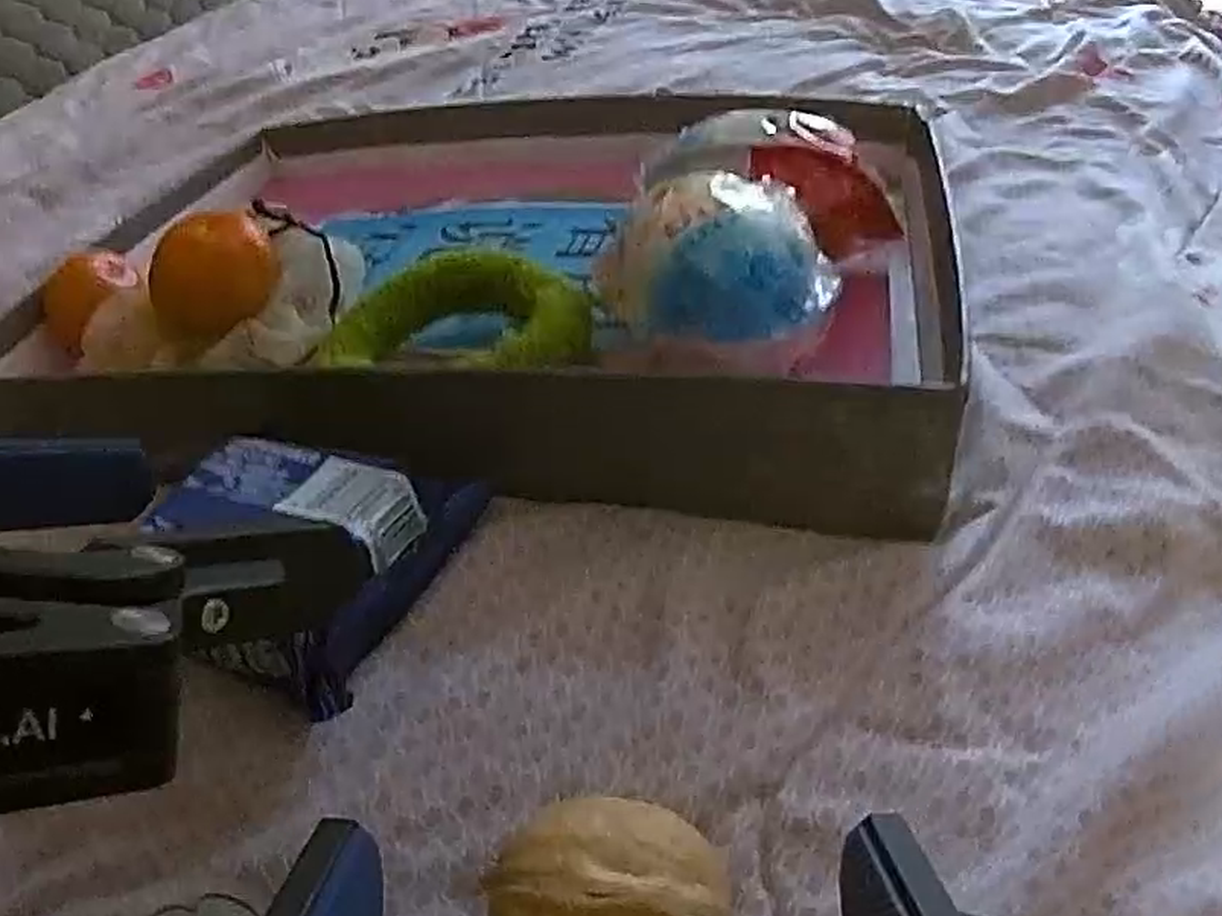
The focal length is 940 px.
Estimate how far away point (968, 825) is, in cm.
14.2
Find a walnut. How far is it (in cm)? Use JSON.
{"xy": [611, 910], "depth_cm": 11.6}
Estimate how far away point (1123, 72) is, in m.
0.468
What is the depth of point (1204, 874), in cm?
12.8
